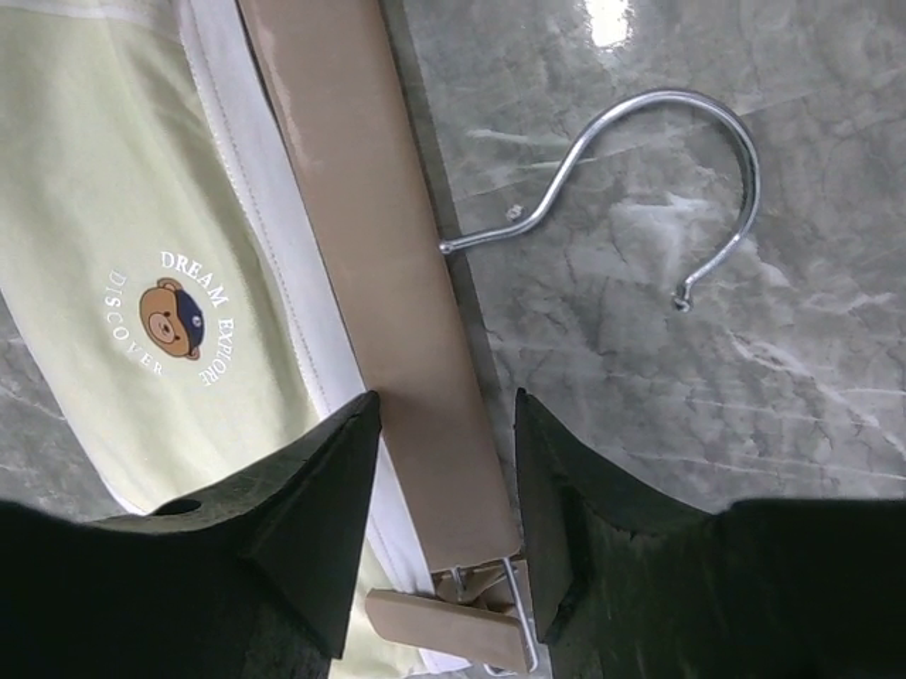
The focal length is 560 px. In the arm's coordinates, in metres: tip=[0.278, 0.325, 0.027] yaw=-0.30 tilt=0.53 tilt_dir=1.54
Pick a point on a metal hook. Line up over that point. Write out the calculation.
Metal hook: at (656, 98)
Going straight down, the gripper lands at: (446, 398)
Gap right in the picture ~ 0.048 m
Gap up in the picture ~ 0.077 m
Picture right, in the arm's axes = (cos(yaw), sin(yaw)) = (cos(-0.30), sin(-0.30)) = (0.955, -0.296)
Picture up, in the arm's axes = (-sin(yaw), cos(yaw)) = (0.296, 0.955)
Move = gap right * picture right + gap up * picture up = 0.048 * (0.955, -0.296) + 0.077 * (0.296, 0.955) = (0.069, 0.059) m
Goal = tip + move = (0.278, 0.325) + (0.069, 0.059) = (0.347, 0.384) m
Length of the move = sqrt(0.069**2 + 0.059**2) = 0.091 m
Lined up before the move (within 0.02 m)? 0.091 >= 0.02, so no
